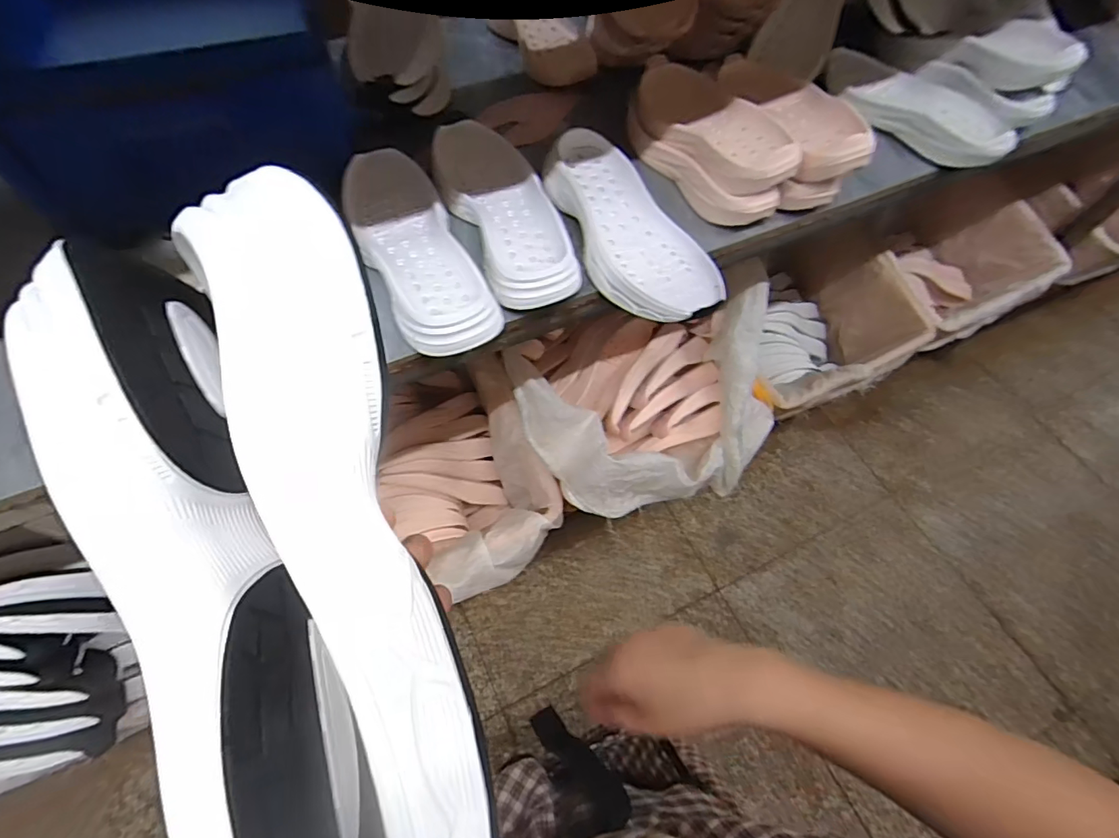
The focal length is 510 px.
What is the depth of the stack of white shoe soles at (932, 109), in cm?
72.1
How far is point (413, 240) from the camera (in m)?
0.538
